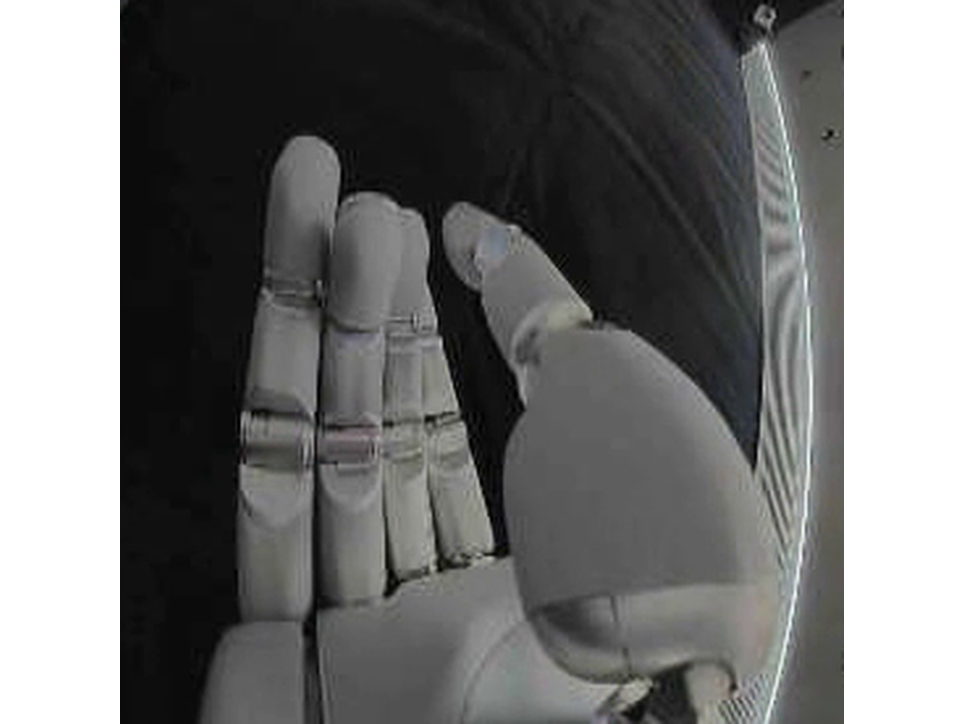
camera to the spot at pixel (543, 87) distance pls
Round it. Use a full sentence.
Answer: The distance from the camera to the spot at pixel (543, 87) is 84 cm.
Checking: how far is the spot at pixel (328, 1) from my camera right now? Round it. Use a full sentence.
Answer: The distance between the lens and the spot at pixel (328, 1) is 56 cm.
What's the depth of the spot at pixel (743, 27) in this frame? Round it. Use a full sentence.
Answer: By my estimate, the spot at pixel (743, 27) is 185 cm from the camera.
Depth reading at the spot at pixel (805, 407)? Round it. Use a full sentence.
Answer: The distance between the camera and the spot at pixel (805, 407) comes out to 114 cm.
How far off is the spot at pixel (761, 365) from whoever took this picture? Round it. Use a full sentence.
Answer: The distance from the camera to the spot at pixel (761, 365) is 139 cm.
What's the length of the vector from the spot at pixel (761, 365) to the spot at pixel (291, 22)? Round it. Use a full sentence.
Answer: distance from the spot at pixel (761, 365) to the spot at pixel (291, 22) is roughly 201 cm
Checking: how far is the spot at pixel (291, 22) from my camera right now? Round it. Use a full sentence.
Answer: The scene depth at the spot at pixel (291, 22) is 52 cm.
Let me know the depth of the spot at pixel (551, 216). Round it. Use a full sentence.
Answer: The camera is separated from the spot at pixel (551, 216) by 82 cm.
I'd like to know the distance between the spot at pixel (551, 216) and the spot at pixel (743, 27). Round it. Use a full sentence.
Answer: From the spot at pixel (551, 216) to the spot at pixel (743, 27) it is 283 cm.
